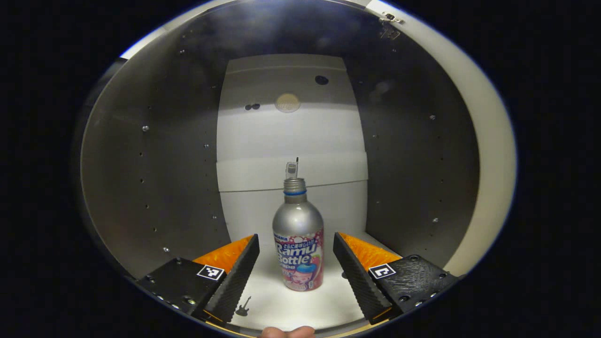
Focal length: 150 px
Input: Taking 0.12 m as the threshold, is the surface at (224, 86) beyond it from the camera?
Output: Yes.
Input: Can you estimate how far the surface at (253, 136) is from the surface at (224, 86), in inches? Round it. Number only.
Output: 8
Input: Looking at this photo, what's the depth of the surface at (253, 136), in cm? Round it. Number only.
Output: 30
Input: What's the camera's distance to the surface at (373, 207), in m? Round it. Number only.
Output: 0.30
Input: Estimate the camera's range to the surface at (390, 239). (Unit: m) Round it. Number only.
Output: 0.23
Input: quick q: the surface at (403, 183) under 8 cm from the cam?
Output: No.
